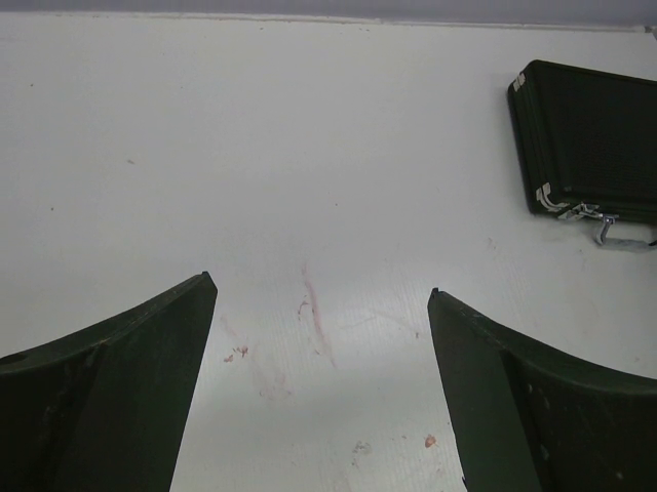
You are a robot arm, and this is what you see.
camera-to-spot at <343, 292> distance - 43.5 centimetres.
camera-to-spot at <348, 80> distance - 52.8 centimetres.
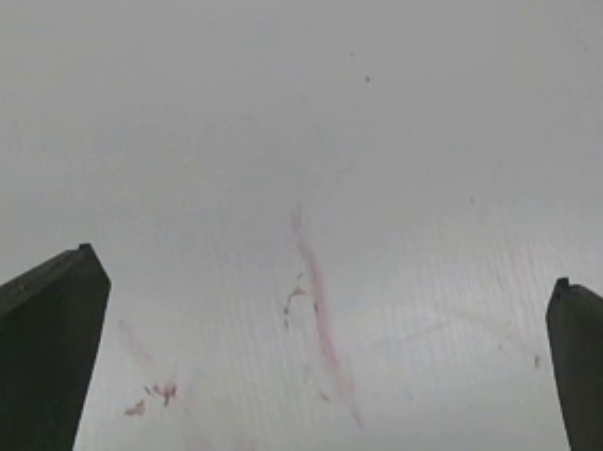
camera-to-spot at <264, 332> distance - 40.5 centimetres.
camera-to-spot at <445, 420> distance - 41.0 centimetres.
